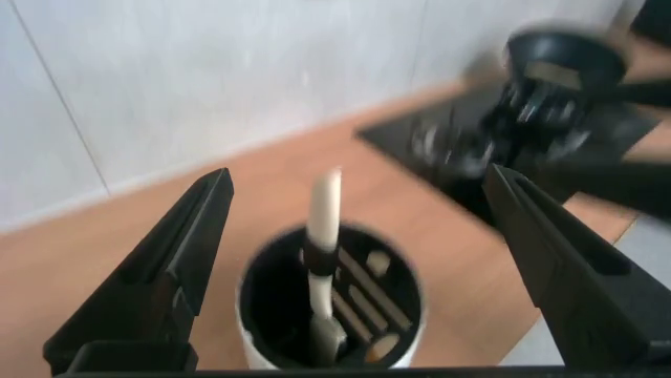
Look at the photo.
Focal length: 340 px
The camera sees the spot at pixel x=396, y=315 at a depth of 24.4 centimetres.
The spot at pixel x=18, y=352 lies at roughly 38.6 centimetres from the camera.
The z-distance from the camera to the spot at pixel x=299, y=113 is 75.6 centimetres.
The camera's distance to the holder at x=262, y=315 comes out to 24.7 centimetres.
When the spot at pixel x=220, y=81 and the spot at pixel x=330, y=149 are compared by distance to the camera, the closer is the spot at pixel x=220, y=81.
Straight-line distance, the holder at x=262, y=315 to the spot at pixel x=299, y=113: 57.3 centimetres.
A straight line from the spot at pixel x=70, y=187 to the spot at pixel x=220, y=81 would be 31.3 centimetres long.
